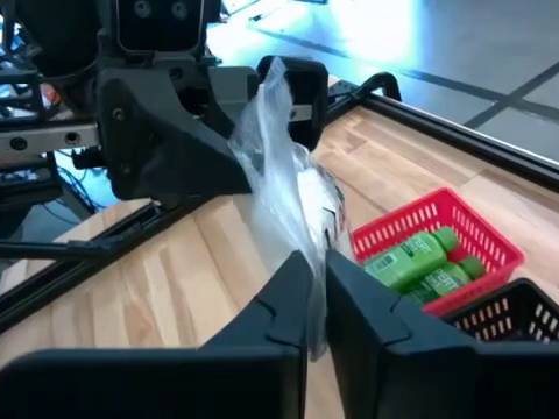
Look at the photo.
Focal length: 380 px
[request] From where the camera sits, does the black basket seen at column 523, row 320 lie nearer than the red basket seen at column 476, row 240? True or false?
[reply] true
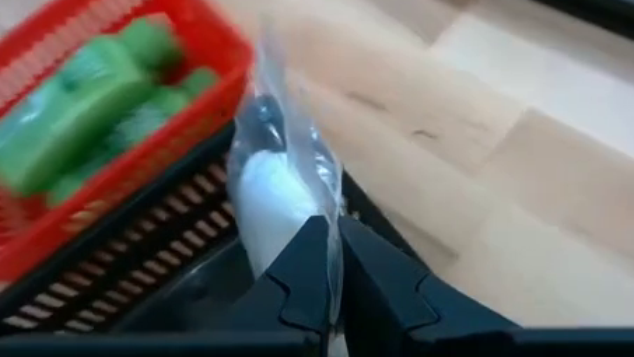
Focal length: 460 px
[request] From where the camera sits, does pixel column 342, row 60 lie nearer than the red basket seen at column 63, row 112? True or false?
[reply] false
